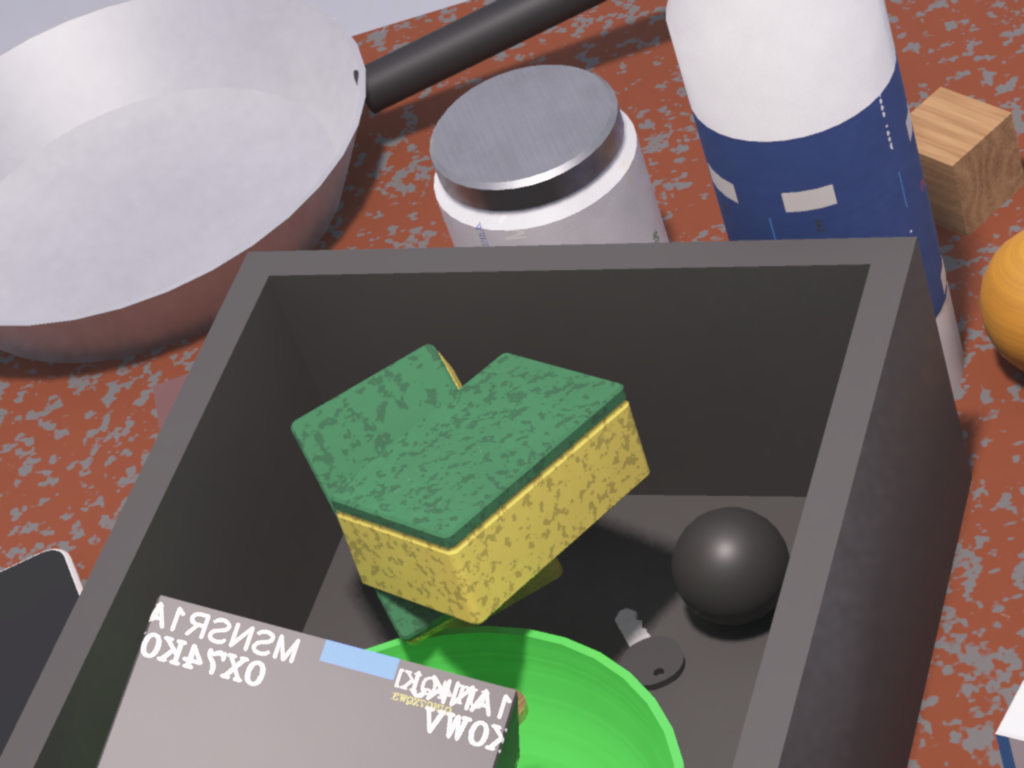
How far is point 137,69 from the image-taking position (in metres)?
1.417

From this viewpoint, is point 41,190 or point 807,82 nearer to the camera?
point 807,82

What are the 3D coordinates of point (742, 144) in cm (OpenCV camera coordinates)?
(8.2, -8.5, 103.1)

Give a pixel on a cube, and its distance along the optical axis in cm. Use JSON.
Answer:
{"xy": [966, 158], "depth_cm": 117.0}

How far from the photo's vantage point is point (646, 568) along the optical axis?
3.597 feet

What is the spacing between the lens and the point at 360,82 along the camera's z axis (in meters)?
1.307

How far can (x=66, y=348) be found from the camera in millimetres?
1268

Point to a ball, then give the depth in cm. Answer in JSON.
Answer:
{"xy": [730, 565], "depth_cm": 103.4}

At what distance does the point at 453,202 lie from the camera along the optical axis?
1.162m

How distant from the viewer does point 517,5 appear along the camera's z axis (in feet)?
4.254

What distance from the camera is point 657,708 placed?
0.964m

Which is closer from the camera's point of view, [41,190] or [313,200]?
[313,200]

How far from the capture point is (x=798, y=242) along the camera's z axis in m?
1.027

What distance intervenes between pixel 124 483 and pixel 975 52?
1.360 ft

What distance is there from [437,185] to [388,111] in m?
0.196

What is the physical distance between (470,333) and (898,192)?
167 millimetres

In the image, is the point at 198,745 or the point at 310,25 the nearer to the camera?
the point at 198,745

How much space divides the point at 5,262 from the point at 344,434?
372 mm

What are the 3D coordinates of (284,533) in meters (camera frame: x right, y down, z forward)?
(-0.086, 0.057, 1.107)
